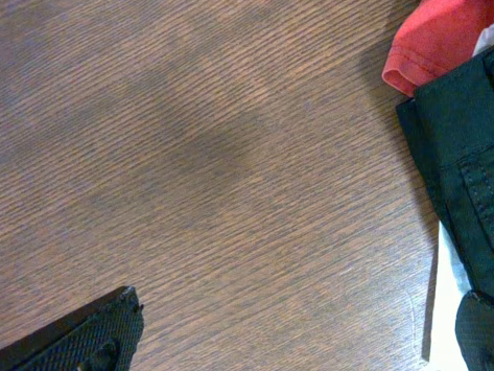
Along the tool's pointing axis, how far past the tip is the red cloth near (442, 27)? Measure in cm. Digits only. 12.5
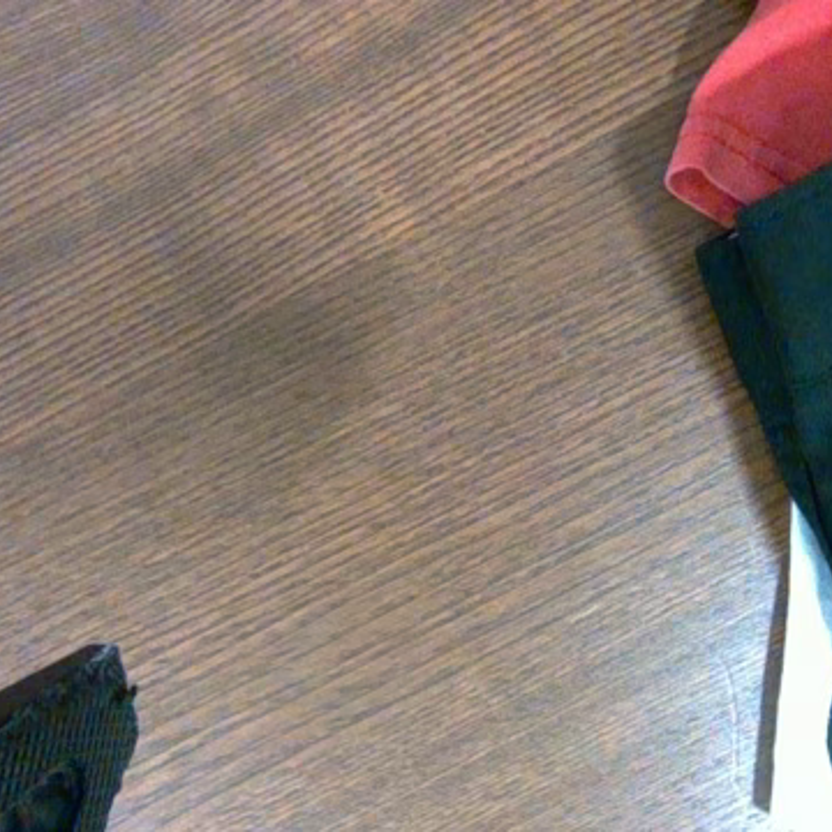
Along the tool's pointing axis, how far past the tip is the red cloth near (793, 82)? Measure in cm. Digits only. 12.4
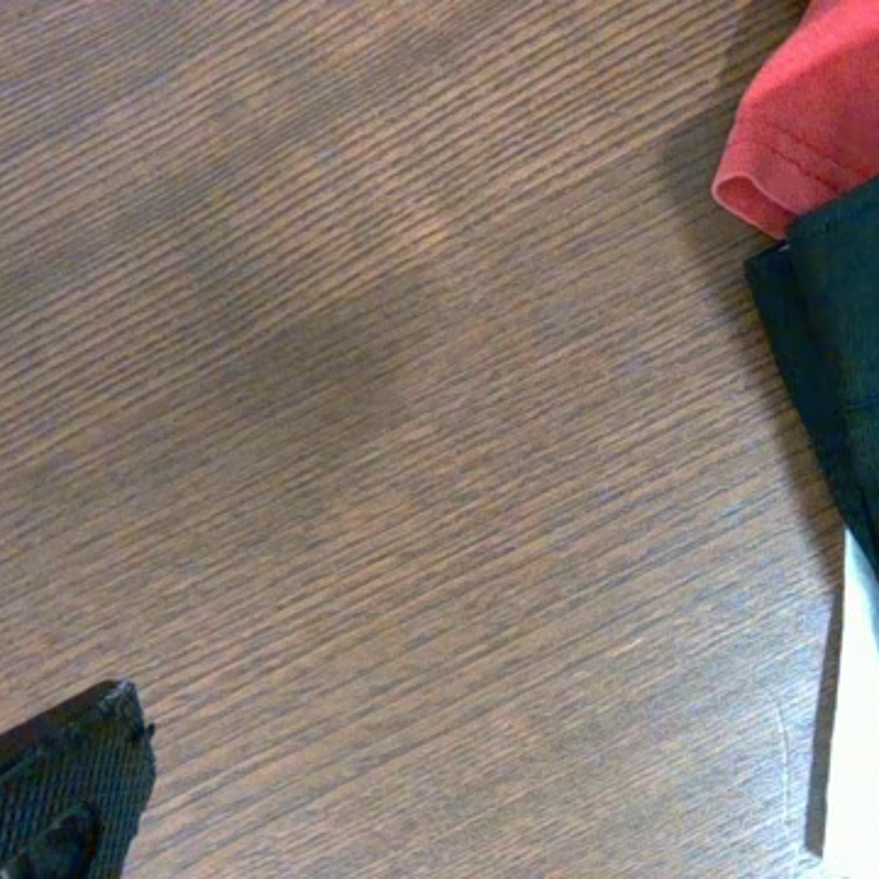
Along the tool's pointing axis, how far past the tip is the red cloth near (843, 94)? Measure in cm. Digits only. 12.4
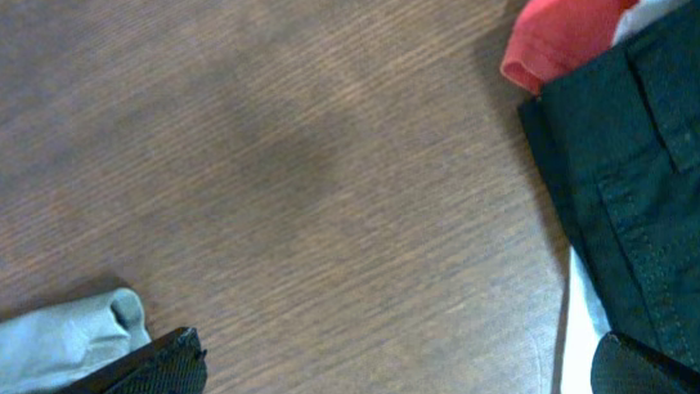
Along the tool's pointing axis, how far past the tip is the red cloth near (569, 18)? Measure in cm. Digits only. 12.5
